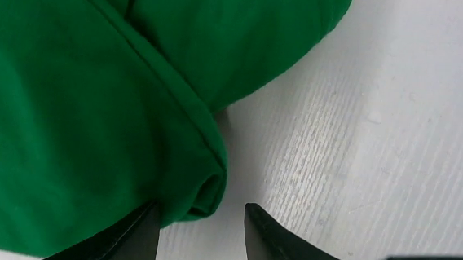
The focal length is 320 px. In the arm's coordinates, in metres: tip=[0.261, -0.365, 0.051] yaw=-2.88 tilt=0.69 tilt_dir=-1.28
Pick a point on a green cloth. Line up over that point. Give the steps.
Green cloth: pixel (94, 75)
Where the gripper would land: (202, 203)
Error right in the image ≈ -0.043 m
Error up in the image ≈ 0.059 m
Image right, in the arm's axes = (cos(yaw), sin(yaw)) = (cos(-2.88), sin(-2.88)) = (-0.966, -0.259)
Image up, in the arm's axes = (-sin(yaw), cos(yaw)) = (0.259, -0.966)
Move = error right · image right + error up · image up = -0.043 · (-0.966, -0.259) + 0.059 · (0.259, -0.966) = (0.057, -0.046) m
Goal = tip + move = (0.261, -0.365) + (0.057, -0.046) = (0.318, -0.411) m
Distance to move = √(0.057² + (-0.046)²) = 0.073 m
Lined up before moving (within 0.02 m)? 0.073 ≥ 0.02, so no
